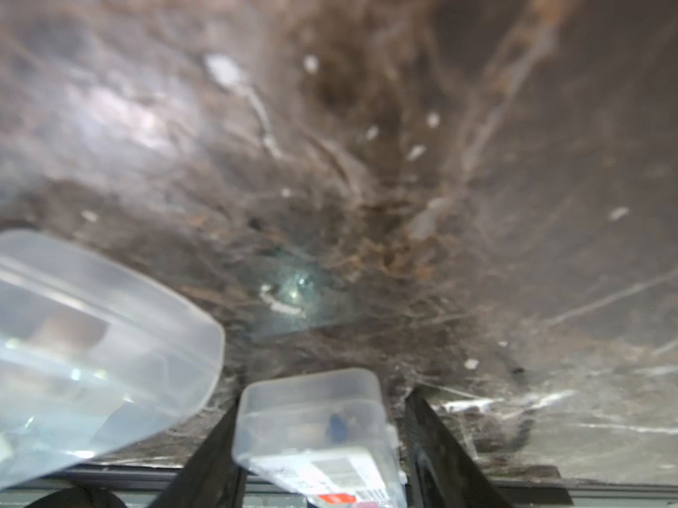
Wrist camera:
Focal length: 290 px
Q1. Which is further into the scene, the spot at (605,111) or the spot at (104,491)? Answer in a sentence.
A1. From the camera's viewpoint, the farther of the spot at (605,111) and the spot at (104,491) is the spot at (104,491).

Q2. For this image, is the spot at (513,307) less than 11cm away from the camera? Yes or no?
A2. yes

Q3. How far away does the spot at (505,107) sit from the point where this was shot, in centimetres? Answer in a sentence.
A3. As far as I can tell, the spot at (505,107) is 3.6cm from the camera.

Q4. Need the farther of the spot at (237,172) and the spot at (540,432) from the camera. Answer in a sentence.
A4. Of the spot at (237,172) and the spot at (540,432), the more distant from the viewpoint is the spot at (540,432).

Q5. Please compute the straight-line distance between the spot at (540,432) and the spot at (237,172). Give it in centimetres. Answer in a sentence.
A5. The vector from the spot at (540,432) to the spot at (237,172) has a length of 16.3cm.

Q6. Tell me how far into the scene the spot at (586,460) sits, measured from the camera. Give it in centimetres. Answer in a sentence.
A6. Relative to the camera, the spot at (586,460) sits at a depth of 17.5cm.

